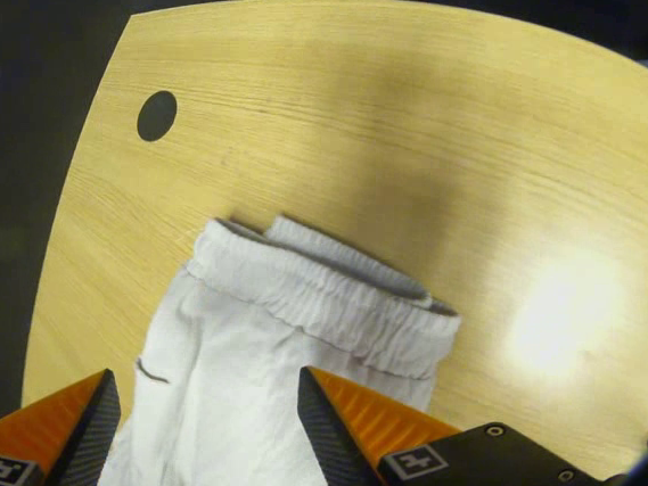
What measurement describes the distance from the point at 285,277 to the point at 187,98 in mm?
214

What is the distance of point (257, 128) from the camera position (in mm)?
265

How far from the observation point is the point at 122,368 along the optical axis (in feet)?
0.993

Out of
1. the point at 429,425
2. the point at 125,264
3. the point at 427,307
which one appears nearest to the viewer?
the point at 429,425

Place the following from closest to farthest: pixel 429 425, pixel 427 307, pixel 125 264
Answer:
pixel 429 425 < pixel 427 307 < pixel 125 264

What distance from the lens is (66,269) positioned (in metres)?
0.358

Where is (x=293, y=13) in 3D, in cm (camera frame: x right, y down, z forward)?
(-0.8, -22.3, 26.0)

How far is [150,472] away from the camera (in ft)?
0.866

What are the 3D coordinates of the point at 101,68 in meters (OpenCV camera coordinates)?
(-0.274, -0.267, 0.364)

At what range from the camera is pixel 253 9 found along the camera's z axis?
0.276m

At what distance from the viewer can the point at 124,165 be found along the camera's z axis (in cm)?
32.5

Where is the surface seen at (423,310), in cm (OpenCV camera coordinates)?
(5.9, 4.3, 20.3)

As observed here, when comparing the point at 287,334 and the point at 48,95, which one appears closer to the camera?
the point at 287,334

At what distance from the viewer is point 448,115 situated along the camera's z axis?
8.40 inches

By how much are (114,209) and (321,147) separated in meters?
0.229

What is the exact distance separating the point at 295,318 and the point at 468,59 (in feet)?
0.737

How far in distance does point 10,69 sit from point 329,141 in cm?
37.0

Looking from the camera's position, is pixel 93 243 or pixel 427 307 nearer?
pixel 427 307

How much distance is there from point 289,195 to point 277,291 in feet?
0.251

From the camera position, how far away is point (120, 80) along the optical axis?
1.130 feet

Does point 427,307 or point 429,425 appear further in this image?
point 427,307

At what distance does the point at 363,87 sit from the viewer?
235 millimetres

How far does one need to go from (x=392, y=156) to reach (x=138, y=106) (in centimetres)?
27.6
